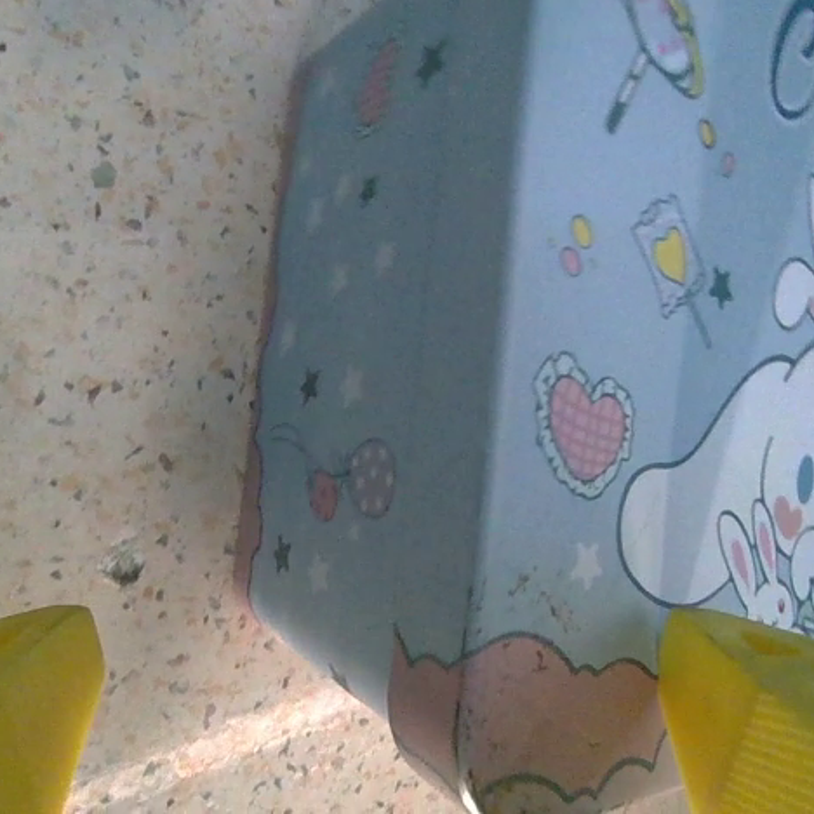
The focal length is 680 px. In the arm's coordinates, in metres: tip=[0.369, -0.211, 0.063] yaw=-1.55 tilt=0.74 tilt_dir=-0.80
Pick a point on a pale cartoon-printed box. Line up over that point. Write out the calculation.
Pale cartoon-printed box: at (592, 369)
Spot straight below the gripper: (374, 644)
Offset right in the image ≈ 0.018 m
Offset up in the image ≈ 0.038 m
Image right, in the arm's axes = (cos(yaw), sin(yaw)) = (cos(-1.55), sin(-1.55)) = (0.021, -1.000)
Image up, in the arm's axes = (-sin(yaw), cos(yaw)) = (1.000, 0.021)
Move = offset right × image right + offset up × image up = 0.018 × (0.021, -1.000) + 0.038 × (1.000, 0.021) = (0.038, -0.017) m
Goal = tip + move = (0.369, -0.211) + (0.038, -0.017) = (0.407, -0.228) m
Distance to move = √(0.038² + (-0.017)²) = 0.042 m
Lined up before moving (within 0.02 m)? 0.042 ≥ 0.02, so no
